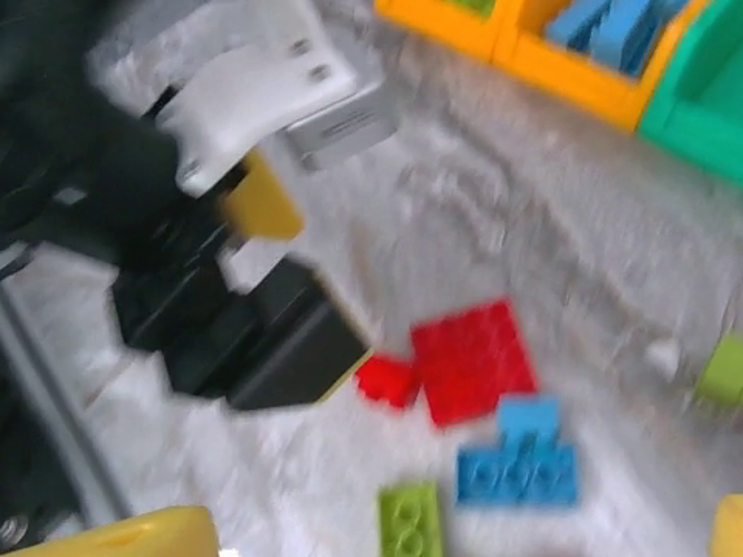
From the lens, the blue brick at (621, 33) is about 39.5 cm away.
Measured across, the light blue lego at (528, 420) comes to 3.2 cm.
In this image, the depth of the light blue lego at (528, 420) is roughly 31.9 cm.
